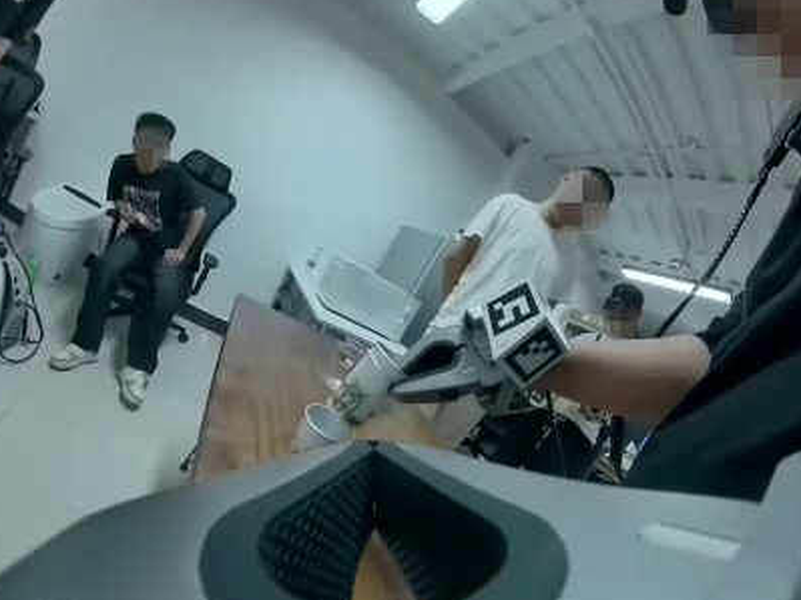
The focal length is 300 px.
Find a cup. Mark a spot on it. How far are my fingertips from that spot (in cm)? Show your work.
Where the fingertips would meet: pixel (390, 428), depth: about 11.0 cm
Cup: pixel (364, 394), depth: about 34.3 cm
Ahead = object depth - fingertip depth = 34.3 - 11.0 = 23.3 cm
Right of the fingertips: about -1.5 cm
Down from the fingertips: about 7.0 cm
Distance = sqrt(ahead^2 + right^2 + down^2) = sqrt(23.3^2 + (-1.5)^2 + 7.0^2) = 24.4 cm
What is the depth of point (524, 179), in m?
2.642
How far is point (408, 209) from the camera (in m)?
2.485
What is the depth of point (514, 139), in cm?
268.5
